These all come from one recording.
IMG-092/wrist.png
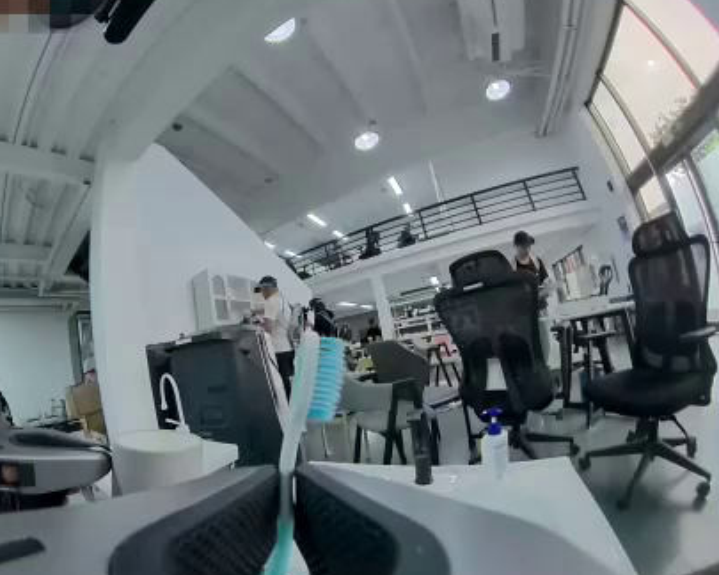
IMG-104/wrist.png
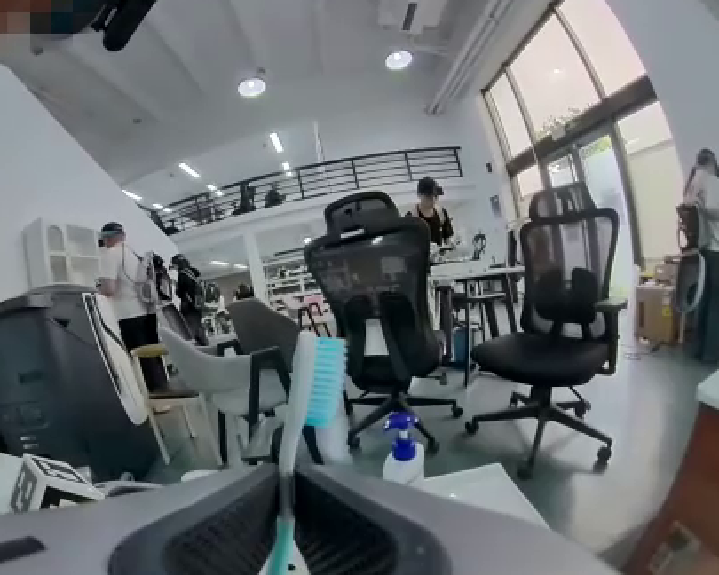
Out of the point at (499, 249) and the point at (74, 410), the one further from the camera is the point at (499, 249).
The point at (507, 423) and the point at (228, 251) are 6.33 m apart.
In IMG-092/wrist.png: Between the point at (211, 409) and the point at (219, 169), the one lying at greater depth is the point at (219, 169).
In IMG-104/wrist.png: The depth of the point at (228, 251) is 5.99 m.
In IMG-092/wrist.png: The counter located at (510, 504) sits 0.43 m from the camera.
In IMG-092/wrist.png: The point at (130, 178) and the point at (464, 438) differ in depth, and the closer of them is the point at (130, 178).
